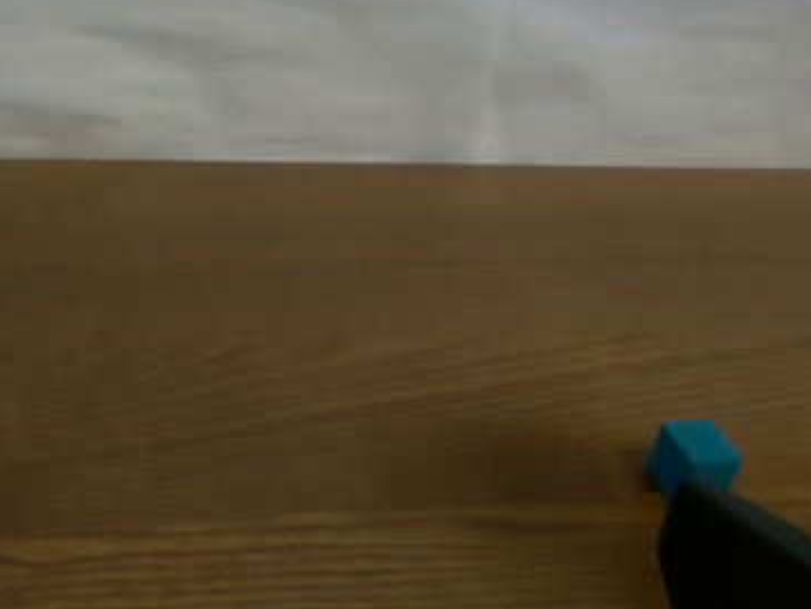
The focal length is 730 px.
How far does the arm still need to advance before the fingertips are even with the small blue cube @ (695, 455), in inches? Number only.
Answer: 7.4
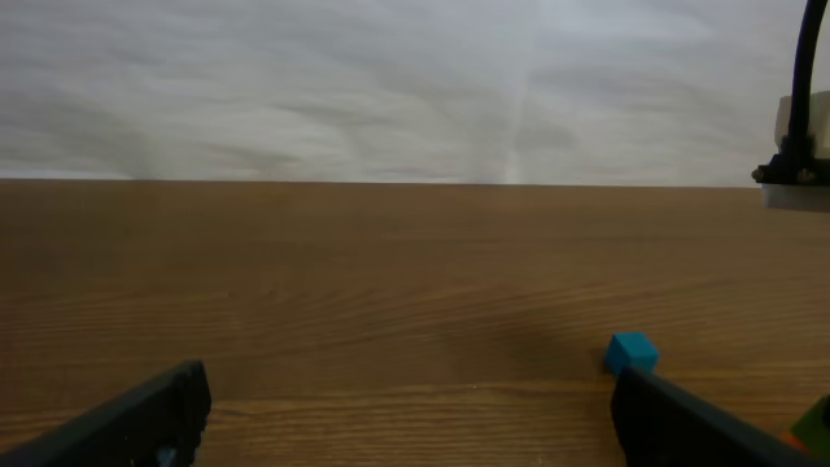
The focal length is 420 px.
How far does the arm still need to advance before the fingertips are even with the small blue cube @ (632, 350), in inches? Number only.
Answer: 7.5
